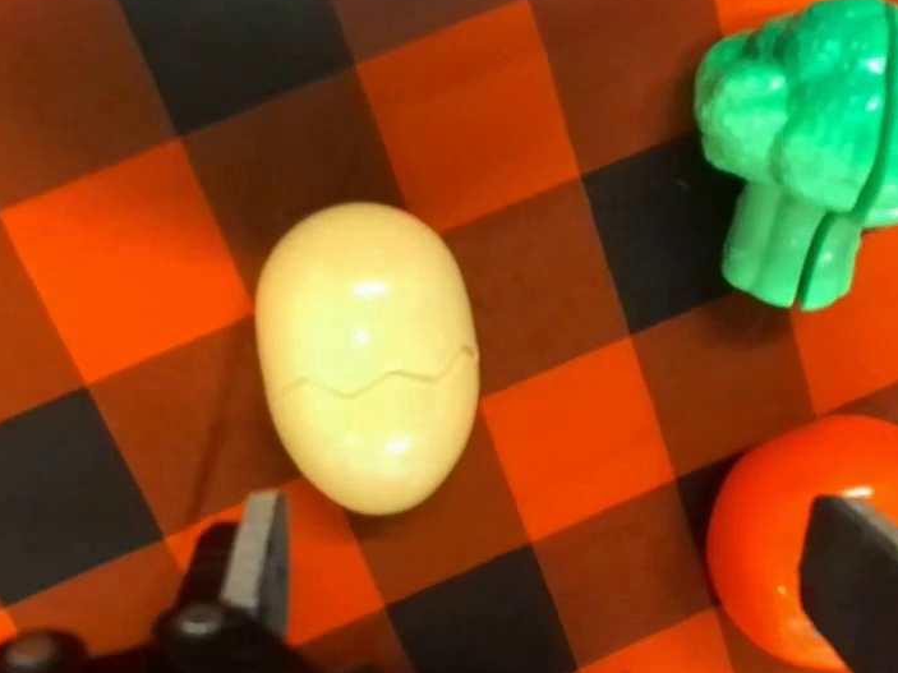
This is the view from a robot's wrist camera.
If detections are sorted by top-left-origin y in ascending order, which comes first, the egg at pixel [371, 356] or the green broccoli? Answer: the green broccoli
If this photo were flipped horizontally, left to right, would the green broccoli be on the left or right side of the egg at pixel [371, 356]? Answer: left
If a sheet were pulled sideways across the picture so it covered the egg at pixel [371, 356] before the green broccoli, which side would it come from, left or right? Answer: left
